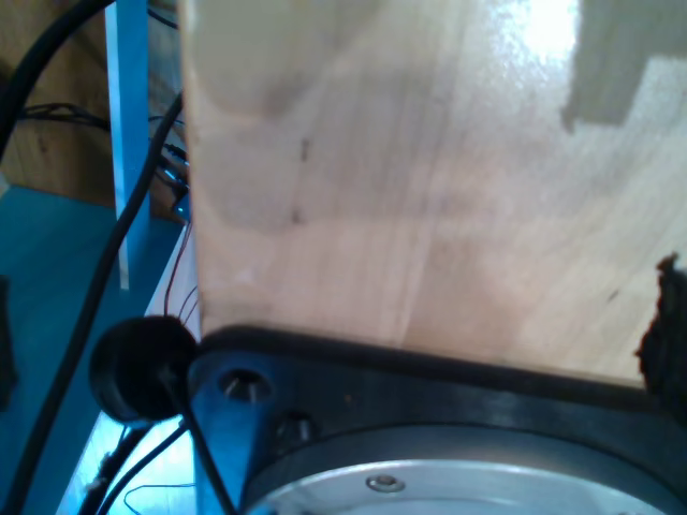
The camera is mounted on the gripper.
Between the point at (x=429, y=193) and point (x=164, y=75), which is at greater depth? Point (x=164, y=75).
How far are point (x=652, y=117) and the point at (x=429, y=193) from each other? 34 mm.
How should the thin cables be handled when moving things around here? Move them gently, without pulling or snagging.
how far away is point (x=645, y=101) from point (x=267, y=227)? 63 mm.
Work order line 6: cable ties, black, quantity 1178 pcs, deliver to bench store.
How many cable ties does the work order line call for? The work order line calls for 1178 pcs of cable ties.
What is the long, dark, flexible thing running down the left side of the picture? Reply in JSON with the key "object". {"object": "black cable"}
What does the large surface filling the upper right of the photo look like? It is a pale, glossy wooden surface with some darker patches and a bright reflection.
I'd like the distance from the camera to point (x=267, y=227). 116 mm.
